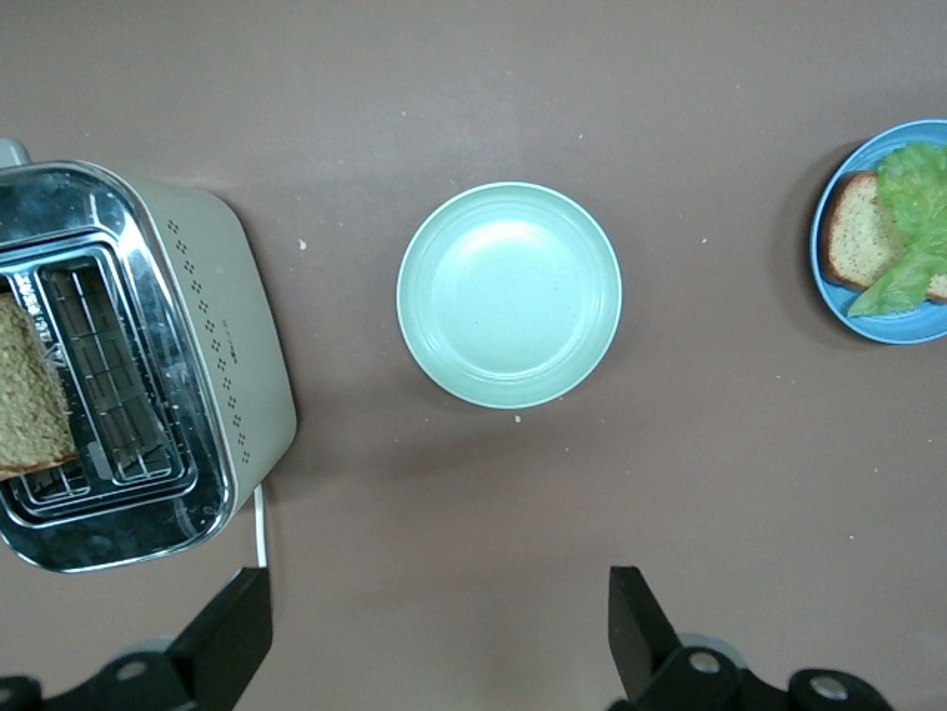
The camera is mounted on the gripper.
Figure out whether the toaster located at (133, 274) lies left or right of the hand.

For the toaster located at (133, 274), it's left.

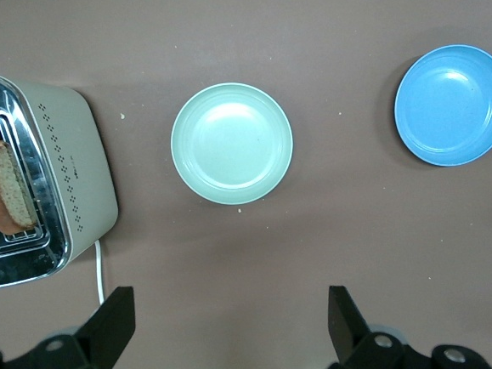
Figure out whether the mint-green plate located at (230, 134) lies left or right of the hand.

For the mint-green plate located at (230, 134), it's left.

